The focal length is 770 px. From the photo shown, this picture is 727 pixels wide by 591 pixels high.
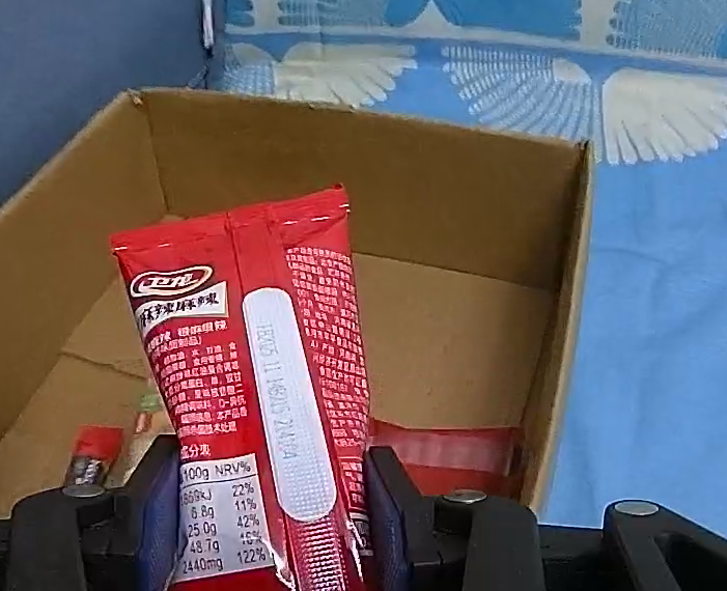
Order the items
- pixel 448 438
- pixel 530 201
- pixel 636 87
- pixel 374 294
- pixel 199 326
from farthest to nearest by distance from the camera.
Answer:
pixel 636 87 → pixel 374 294 → pixel 530 201 → pixel 448 438 → pixel 199 326

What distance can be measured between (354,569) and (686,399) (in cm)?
35.0

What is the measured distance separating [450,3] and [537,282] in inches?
12.71

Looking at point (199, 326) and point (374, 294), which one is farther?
point (374, 294)

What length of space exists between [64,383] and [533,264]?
275mm

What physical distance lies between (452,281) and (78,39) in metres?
0.318

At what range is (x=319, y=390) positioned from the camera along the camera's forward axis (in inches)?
5.61

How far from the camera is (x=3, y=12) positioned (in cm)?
50.9

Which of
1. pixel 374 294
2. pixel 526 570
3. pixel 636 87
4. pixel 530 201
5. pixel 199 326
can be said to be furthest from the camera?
pixel 636 87

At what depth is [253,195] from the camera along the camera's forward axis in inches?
18.90

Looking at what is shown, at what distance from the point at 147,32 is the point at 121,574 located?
56.6 centimetres

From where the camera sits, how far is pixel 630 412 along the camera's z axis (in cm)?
41.6

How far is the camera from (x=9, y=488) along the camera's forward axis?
0.360 metres

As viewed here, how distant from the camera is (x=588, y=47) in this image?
64.5 centimetres

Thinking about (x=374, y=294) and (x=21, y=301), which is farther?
(x=374, y=294)

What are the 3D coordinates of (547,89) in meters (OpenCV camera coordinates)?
(0.162, -0.177, 0.647)

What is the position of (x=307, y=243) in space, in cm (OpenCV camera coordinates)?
(-1.2, -1.1, 16.6)

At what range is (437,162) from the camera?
417 mm

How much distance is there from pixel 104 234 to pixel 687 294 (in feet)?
1.211

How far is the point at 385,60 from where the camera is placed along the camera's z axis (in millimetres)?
691

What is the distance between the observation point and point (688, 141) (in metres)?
0.588

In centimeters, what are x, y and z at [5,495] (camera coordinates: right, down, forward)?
(-18.0, 10.3, 35.7)

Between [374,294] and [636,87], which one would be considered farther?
[636,87]
